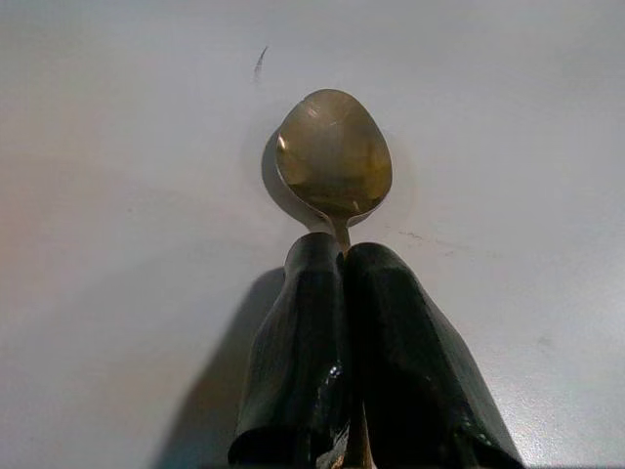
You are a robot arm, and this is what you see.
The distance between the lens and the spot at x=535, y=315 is eleven centimetres.
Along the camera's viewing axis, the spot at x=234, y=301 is ten centimetres out.
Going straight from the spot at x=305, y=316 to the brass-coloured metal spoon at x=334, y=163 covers seven centimetres.
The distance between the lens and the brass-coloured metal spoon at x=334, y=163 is twelve centimetres.
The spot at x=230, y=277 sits eleven centimetres from the camera.
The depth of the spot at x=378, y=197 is twelve centimetres.
